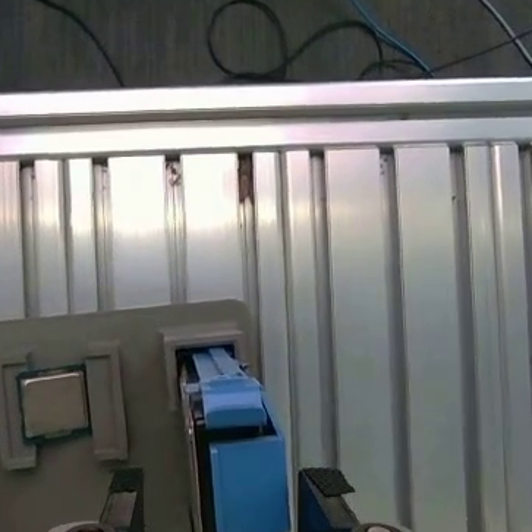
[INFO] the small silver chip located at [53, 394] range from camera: 29.6 cm
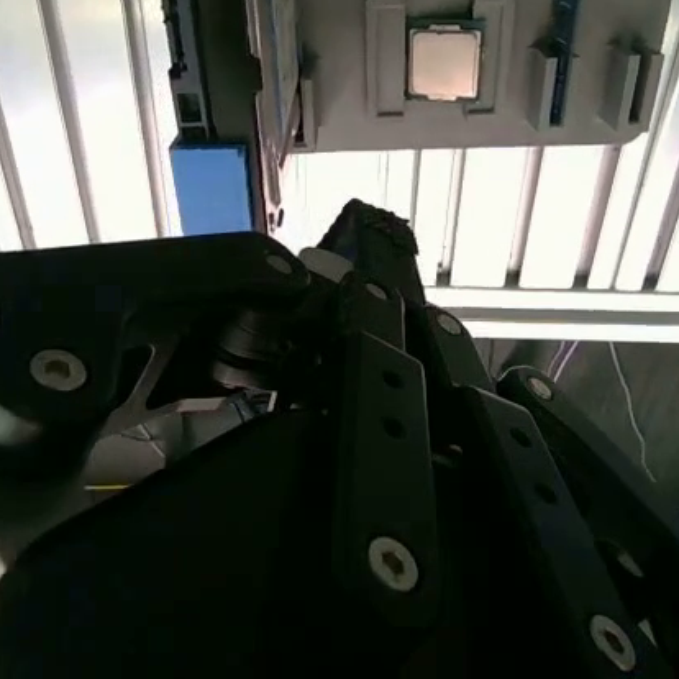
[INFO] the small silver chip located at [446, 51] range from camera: 29.3 cm
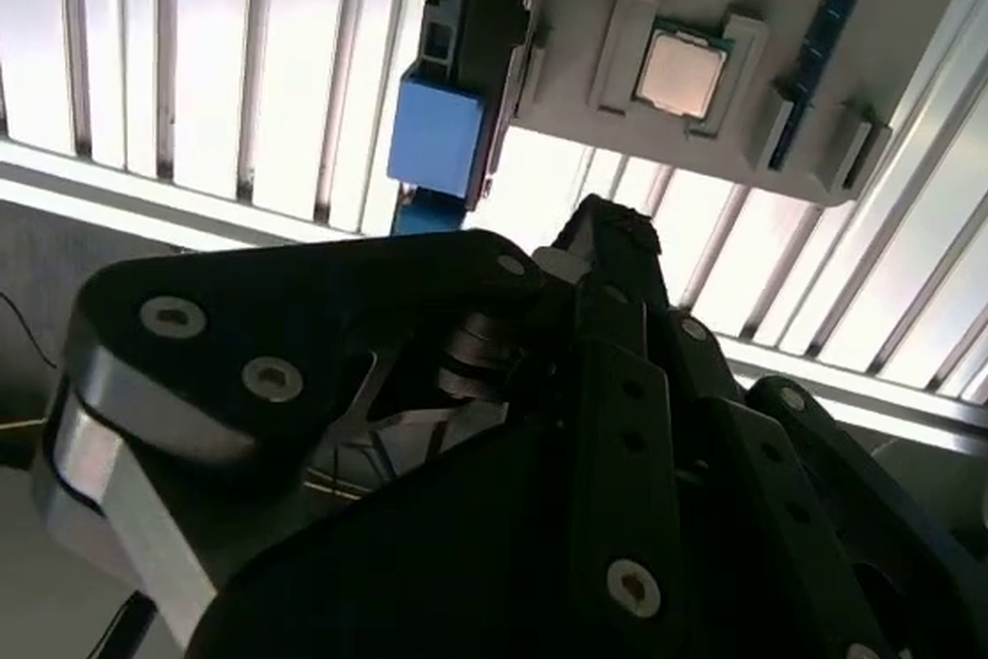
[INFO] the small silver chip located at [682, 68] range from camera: 30.1 cm
